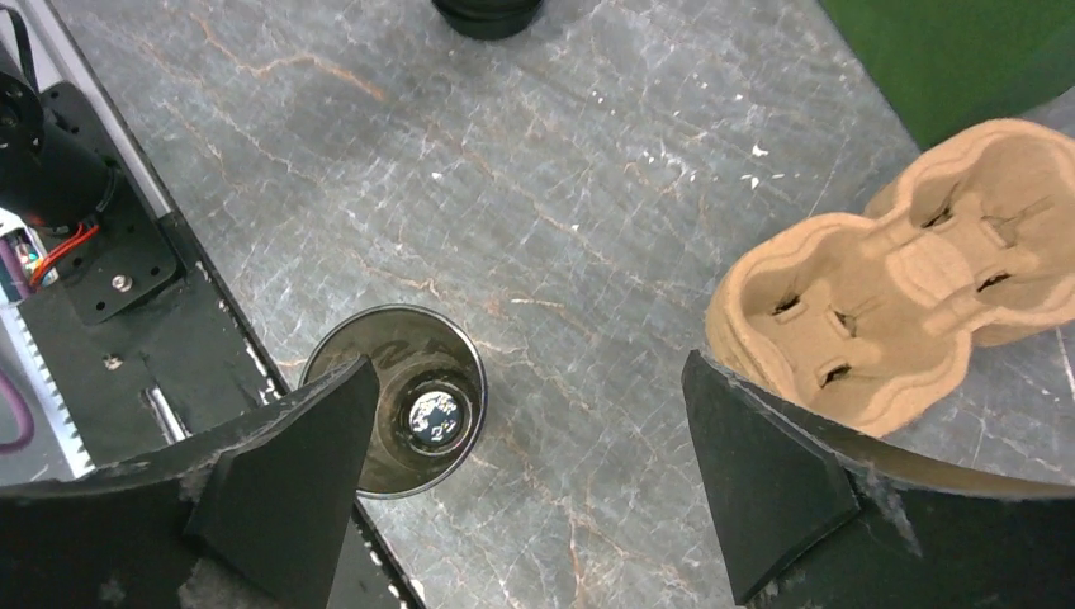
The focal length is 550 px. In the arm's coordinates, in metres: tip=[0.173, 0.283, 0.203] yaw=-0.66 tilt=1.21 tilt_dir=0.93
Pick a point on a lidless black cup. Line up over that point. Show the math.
Lidless black cup: at (420, 349)
Going straight down, the gripper lands at: (544, 435)
Offset right in the picture ≈ -0.068 m
Offset up in the picture ≈ 0.043 m
Picture right, in the arm's axes = (cos(yaw), sin(yaw)) = (cos(-0.66), sin(-0.66)) = (0.790, -0.613)
Picture up, in the arm's axes = (-sin(yaw), cos(yaw)) = (0.613, 0.790)
Move = offset right · picture right + offset up · picture up = -0.068 · (0.790, -0.613) + 0.043 · (0.613, 0.790) = (-0.027, 0.076) m
New position = tip + move = (0.173, 0.283) + (-0.027, 0.076) = (0.146, 0.359) m
Distance to move = √((-0.027)² + 0.076²) = 0.081 m
Already lined up (within 0.02 m)? 0.081 ≥ 0.02, so no
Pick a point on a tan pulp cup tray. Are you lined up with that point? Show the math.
Tan pulp cup tray: at (852, 307)
Going straight down, the gripper lands at: (544, 435)
Offset right in the picture ≈ 0.171 m
Offset up in the picture ≈ 0.063 m
Picture right, in the arm's axes = (cos(yaw), sin(yaw)) = (cos(-0.66), sin(-0.66)) = (0.790, -0.613)
Picture up, in the arm's axes = (-sin(yaw), cos(yaw)) = (0.613, 0.790)
Move = offset right · picture right + offset up · picture up = 0.171 · (0.790, -0.613) + 0.063 · (0.613, 0.790) = (0.174, -0.055) m
New position = tip + move = (0.173, 0.283) + (0.174, -0.055) = (0.347, 0.228) m
Distance to move = √(0.174² + (-0.055)²) = 0.182 m
Lined up (within 0.02 m)? 0.182 ≥ 0.02, so no
